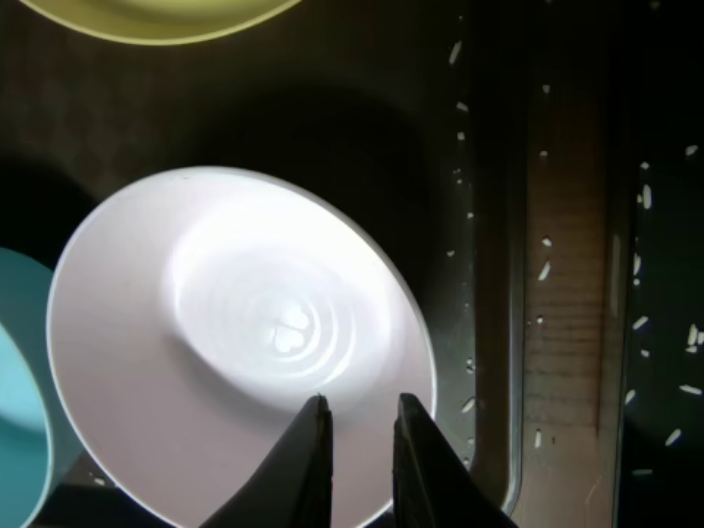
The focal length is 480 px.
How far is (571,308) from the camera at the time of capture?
159mm

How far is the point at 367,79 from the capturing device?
0.15m

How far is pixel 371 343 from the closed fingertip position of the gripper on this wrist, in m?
0.08

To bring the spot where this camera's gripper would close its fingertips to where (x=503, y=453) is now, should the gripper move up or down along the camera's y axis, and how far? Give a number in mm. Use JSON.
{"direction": "down", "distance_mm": 36}

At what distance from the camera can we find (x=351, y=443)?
0.17 meters

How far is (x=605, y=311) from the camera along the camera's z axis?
15.7cm

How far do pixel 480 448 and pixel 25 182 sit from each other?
206 mm

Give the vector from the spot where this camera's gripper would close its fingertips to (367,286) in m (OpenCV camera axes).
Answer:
(0.005, -0.026, 0.072)

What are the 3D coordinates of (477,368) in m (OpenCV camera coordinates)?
(0.045, 0.038, 0.170)

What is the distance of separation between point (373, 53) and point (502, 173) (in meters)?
0.06

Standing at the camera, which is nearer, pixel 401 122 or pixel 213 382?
pixel 401 122

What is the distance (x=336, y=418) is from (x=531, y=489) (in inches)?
3.08

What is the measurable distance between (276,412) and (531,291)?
0.11 m

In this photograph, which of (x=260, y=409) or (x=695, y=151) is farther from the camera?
(x=260, y=409)

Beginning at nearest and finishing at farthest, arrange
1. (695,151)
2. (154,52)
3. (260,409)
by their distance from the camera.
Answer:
(695,151)
(154,52)
(260,409)

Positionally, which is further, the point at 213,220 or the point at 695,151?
the point at 213,220

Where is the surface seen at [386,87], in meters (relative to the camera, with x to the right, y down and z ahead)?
(0.011, -0.057, 0.153)

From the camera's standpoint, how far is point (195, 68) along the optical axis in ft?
0.54

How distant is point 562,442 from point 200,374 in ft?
0.46

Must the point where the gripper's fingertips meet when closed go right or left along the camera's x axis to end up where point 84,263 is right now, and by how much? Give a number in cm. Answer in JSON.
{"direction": "left", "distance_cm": 8.4}

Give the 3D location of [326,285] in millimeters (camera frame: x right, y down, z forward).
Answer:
(-9, 8, 171)

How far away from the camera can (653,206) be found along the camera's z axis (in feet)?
0.48

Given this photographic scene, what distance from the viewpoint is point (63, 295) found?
0.14m

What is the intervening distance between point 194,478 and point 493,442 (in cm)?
10.9

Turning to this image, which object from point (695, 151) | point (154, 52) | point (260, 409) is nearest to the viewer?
point (695, 151)

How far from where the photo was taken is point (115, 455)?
15.6cm

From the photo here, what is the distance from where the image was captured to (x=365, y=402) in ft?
0.57
